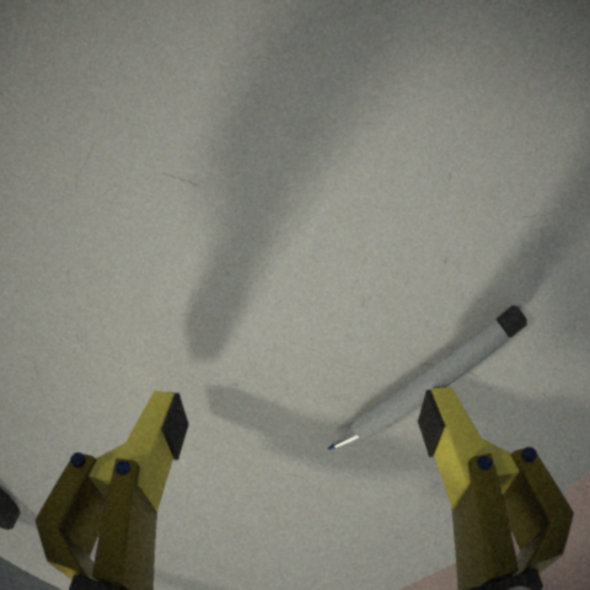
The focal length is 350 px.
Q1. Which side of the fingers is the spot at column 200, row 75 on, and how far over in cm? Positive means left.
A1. 2.6

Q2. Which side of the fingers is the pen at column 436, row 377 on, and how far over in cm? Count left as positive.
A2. -4.5

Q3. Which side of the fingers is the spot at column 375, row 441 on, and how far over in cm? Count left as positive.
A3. -3.0

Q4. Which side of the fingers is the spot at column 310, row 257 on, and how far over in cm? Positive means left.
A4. -0.2

